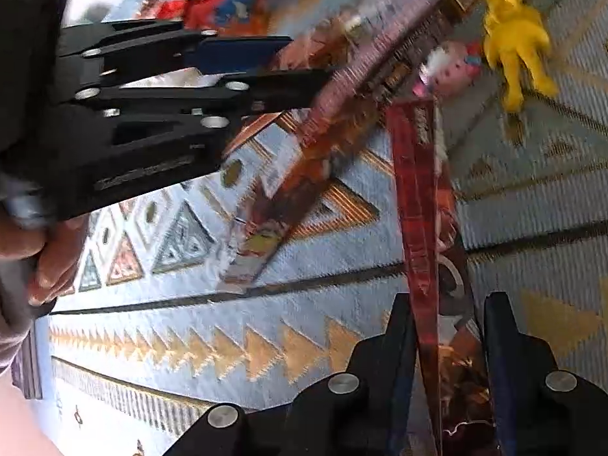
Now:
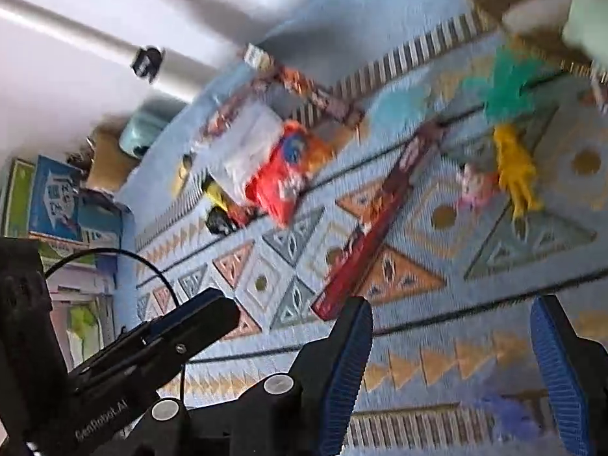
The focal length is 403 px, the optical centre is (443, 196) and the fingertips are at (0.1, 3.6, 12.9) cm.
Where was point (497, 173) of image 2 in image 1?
[482, 34]
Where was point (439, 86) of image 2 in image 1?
out of view
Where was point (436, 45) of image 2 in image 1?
out of view
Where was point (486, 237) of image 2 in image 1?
[457, 140]
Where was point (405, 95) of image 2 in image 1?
out of view
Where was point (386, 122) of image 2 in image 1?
out of view
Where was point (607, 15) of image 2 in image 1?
out of view
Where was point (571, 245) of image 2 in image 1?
[602, 163]
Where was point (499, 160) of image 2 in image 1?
[489, 18]
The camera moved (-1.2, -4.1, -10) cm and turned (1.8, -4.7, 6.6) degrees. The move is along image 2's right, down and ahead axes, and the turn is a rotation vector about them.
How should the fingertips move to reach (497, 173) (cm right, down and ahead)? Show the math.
In image 1: (482, 34)
Lens distortion: small
Without the rotation = (482, 34) rotated by (-1.8, 4.7, -6.6) degrees = (497, 42)
Disparity in y = 42 − 173 = -131 px
Pixels from centre = 42 − 196 = -154 px
Depth = (focal length × move down − pixels from centre × move ahead) / disparity = (403 × (-4.1) − (-154) × (-10)) / (-131) = (-1652.3 − 1540) / (-131) = -3192.3 / (-131) = 24.4 cm
Right of the camera = (x − centre x) × depth / focal length = (497 − 443) × 24.4 / 403 = 3.3 cm
Down from the camera = (y − centre y) × depth / focal length = (173 − 196) × 24.4 / 403 = -1.4 cm
Offset = (right, down, depth) − fingertips = (3.3, -1.4, 24.4) − (0.1, 3.6, 12.9) = (3.2, -5.0, 11.5) cm
If I closed now, would that point be between the fingertips? no
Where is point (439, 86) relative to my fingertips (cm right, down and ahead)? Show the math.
In image 1: out of view, so can't triangulate
Estimated depth ≈ 28.7 cm
Right of the camera ≈ -0.3 cm
Down from the camera ≈ -8.1 cm
Offset = (right, down, depth) − fingertips = (-0.3, -8.1, 28.7) − (0.1, 3.6, 12.9) = (-0.4, -11.7, 15.8) cm
If I closed now, would that point be between the fingertips? no
